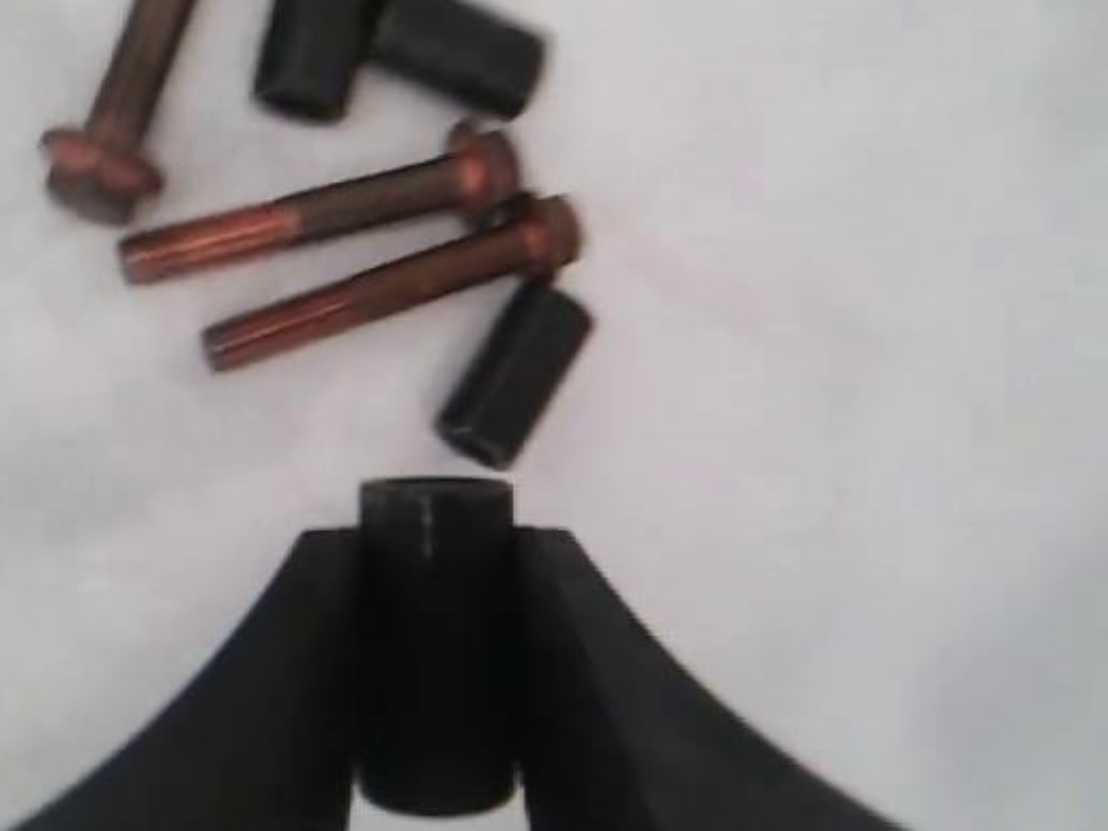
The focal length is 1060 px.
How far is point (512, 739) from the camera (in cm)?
10.4
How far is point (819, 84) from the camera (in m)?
0.221
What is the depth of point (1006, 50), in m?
0.240
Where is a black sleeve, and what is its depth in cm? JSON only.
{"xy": [436, 662], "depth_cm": 10.0}
